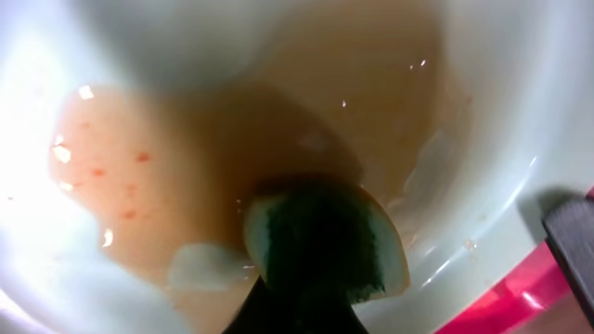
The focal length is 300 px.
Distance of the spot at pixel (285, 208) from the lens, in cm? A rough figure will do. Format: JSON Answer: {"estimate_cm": 9}
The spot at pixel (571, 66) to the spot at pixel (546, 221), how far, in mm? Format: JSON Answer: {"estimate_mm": 53}
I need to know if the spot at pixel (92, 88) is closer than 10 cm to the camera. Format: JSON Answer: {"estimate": true}
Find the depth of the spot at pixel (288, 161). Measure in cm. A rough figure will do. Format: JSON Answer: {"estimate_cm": 9}
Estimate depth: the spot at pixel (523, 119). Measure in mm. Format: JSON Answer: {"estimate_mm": 98}
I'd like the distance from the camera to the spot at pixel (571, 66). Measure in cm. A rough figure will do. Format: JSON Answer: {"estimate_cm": 9}
